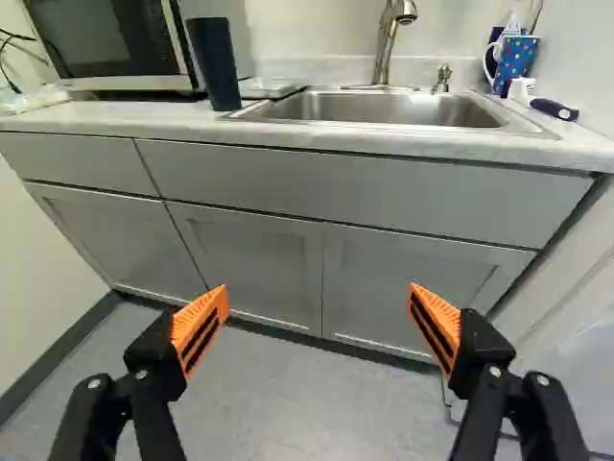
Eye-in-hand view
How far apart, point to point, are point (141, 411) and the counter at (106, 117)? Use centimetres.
The segment joining point (141, 411) and the counter at (106, 117) has a length of 72.0cm.
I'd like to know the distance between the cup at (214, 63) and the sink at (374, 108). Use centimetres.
The distance from the cup at (214, 63) to the sink at (374, 108) is 50.5cm.
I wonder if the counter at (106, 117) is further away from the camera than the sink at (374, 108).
no
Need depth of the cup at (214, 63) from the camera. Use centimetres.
The distance from the camera to the cup at (214, 63) is 48.6cm.
